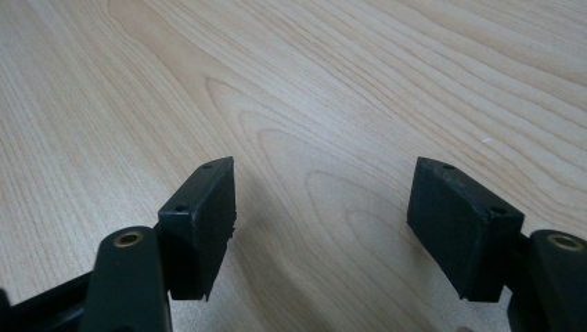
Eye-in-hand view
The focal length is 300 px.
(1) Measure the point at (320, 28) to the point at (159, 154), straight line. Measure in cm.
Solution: 10.8 cm
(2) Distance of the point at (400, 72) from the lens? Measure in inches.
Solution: 5.7 in
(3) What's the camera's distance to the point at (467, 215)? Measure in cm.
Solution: 6.7 cm
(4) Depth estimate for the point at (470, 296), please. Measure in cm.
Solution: 6.8 cm
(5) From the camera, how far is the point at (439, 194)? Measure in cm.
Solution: 7.8 cm
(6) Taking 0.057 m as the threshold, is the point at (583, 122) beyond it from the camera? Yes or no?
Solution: yes
